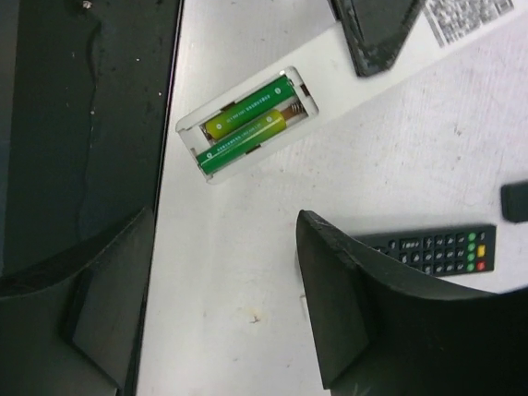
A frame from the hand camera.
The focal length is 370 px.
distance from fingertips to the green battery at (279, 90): 6.0 cm
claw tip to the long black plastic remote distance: 28.2 cm
